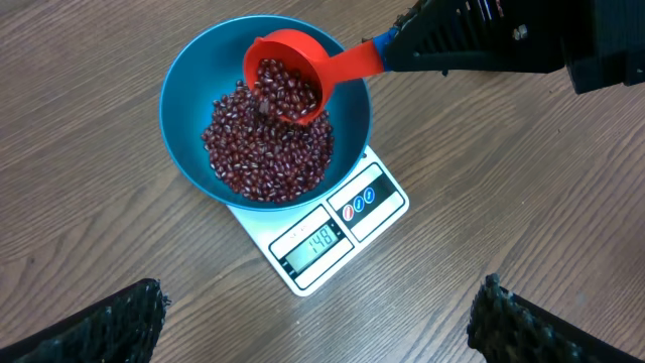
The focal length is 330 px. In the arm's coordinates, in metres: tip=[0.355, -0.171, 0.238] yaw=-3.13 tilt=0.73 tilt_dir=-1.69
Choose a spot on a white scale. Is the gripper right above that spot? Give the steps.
White scale: at (312, 236)
Spot straight below the gripper: (295, 279)
Offset right in the picture: about 0.016 m
Offset up in the picture: about 0.041 m
Picture right, in the arm's axes = (cos(yaw), sin(yaw)) = (cos(-3.13), sin(-3.13)) = (-1.000, -0.012)
Picture up, in the arm's axes = (-sin(yaw), cos(yaw)) = (0.012, -1.000)
Move = offset right * picture right + offset up * picture up = 0.016 * (-1.000, -0.012) + 0.041 * (0.012, -1.000) = (-0.016, -0.041) m
New position = tip + move = (0.355, -0.171) + (-0.016, -0.041) = (0.339, -0.212) m
Distance to move = sqrt((-0.016)^2 + (-0.041)^2) = 0.044 m
Lined up (within 0.02 m)? 0.044 >= 0.02, so no
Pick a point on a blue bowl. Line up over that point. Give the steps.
Blue bowl: at (205, 72)
Spot straight below the gripper: (295, 279)
Offset right in the picture: about -0.088 m
Offset up in the picture: about 0.177 m
Picture right, in the arm's axes = (cos(yaw), sin(yaw)) = (cos(-3.13), sin(-3.13)) = (-1.000, -0.012)
Picture up, in the arm's axes = (-sin(yaw), cos(yaw)) = (0.012, -1.000)
Move = offset right * picture right + offset up * picture up = -0.088 * (-1.000, -0.012) + 0.177 * (0.012, -1.000) = (0.090, -0.176) m
New position = tip + move = (0.355, -0.171) + (0.090, -0.176) = (0.445, -0.347) m
Distance to move = sqrt(0.090^2 + (-0.176)^2) = 0.198 m
Lined up already (within 0.02 m)? 0.198 >= 0.02, so no
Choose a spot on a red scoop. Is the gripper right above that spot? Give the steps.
Red scoop: at (287, 45)
Spot straight below the gripper: (295, 279)
Offset right in the picture: about -0.014 m
Offset up in the picture: about 0.149 m
Picture right, in the arm's axes = (cos(yaw), sin(yaw)) = (cos(-3.13), sin(-3.13)) = (-1.000, -0.012)
Picture up, in the arm's axes = (-sin(yaw), cos(yaw)) = (0.012, -1.000)
Move = offset right * picture right + offset up * picture up = -0.014 * (-1.000, -0.012) + 0.149 * (0.012, -1.000) = (0.016, -0.149) m
New position = tip + move = (0.355, -0.171) + (0.016, -0.149) = (0.371, -0.320) m
Distance to move = sqrt(0.016^2 + (-0.149)^2) = 0.150 m
Lined up (within 0.02 m)? 0.150 >= 0.02, so no
